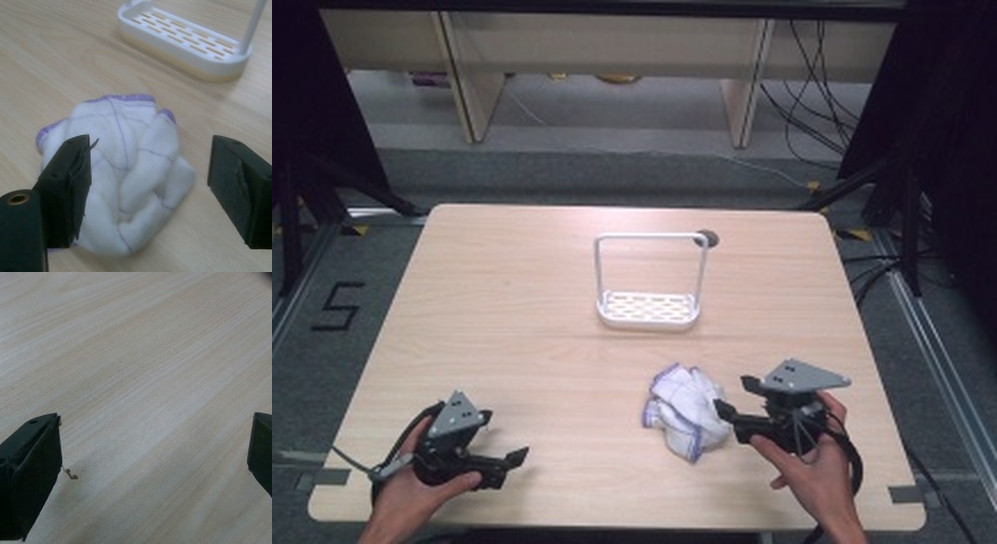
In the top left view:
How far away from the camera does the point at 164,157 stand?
172 mm

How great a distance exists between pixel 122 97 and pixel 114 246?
123 millimetres

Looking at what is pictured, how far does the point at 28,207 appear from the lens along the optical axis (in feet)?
0.201

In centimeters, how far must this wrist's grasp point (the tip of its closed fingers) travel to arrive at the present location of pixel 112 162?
5.2

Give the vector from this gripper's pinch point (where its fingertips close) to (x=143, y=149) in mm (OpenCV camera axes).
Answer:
(0, 3, 60)

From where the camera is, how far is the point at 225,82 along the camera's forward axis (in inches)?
10.16

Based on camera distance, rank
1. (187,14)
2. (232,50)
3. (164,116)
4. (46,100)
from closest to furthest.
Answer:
(164,116), (46,100), (232,50), (187,14)

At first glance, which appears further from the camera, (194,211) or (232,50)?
(232,50)

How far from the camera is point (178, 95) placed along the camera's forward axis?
9.78 inches

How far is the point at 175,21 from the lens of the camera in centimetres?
30.8

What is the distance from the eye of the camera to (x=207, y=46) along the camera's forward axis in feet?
0.906

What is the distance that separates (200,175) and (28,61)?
23.1cm

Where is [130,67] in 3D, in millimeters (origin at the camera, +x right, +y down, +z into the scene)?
(-6, -77, 276)

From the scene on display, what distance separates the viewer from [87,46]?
0.301 meters

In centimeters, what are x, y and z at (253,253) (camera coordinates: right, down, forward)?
(7.6, 7.7, 16.2)

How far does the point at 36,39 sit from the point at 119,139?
0.225m

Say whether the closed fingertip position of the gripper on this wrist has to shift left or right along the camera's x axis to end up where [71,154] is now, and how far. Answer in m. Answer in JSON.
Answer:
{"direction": "left", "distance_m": 0.026}

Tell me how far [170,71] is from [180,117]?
65 millimetres

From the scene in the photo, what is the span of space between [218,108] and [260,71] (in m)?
0.077

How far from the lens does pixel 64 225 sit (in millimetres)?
69

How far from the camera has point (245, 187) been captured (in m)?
0.076

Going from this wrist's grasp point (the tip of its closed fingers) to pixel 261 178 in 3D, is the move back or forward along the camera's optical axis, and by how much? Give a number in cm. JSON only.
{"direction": "back", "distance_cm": 4.2}

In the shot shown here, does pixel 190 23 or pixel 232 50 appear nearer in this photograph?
pixel 232 50

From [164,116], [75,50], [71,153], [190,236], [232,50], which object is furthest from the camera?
[75,50]

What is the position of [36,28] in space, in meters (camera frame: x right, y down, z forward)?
(-0.134, -0.145, 0.327)

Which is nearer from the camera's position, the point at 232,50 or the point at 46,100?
the point at 46,100

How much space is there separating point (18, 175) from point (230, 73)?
0.218 meters
